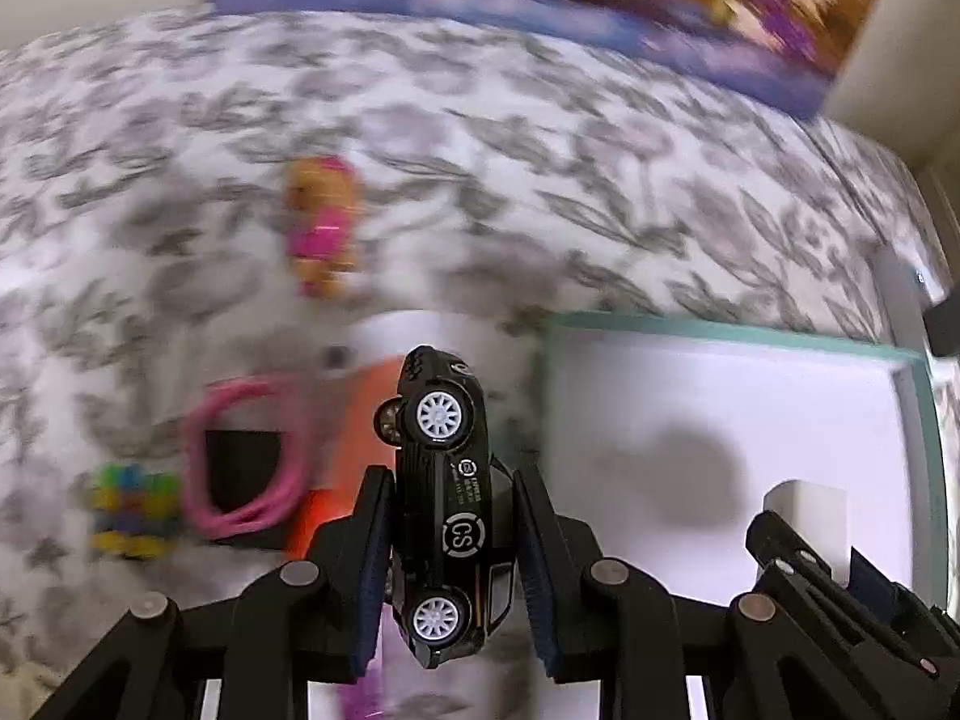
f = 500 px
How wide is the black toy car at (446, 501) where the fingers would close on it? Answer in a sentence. For the black toy car at (446, 501), the width is 2.7 cm.
